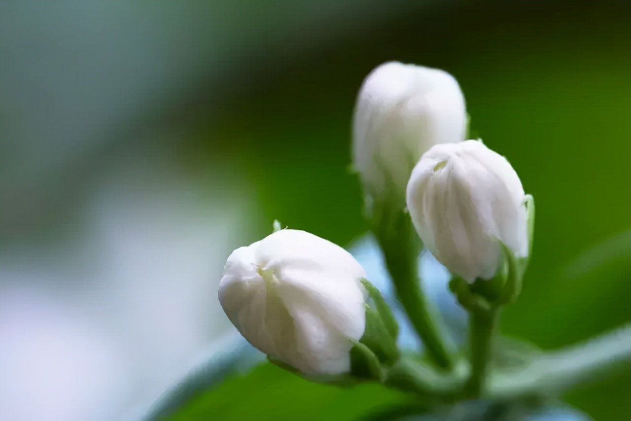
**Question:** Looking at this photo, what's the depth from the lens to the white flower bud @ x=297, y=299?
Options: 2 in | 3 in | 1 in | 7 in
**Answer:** 3 in

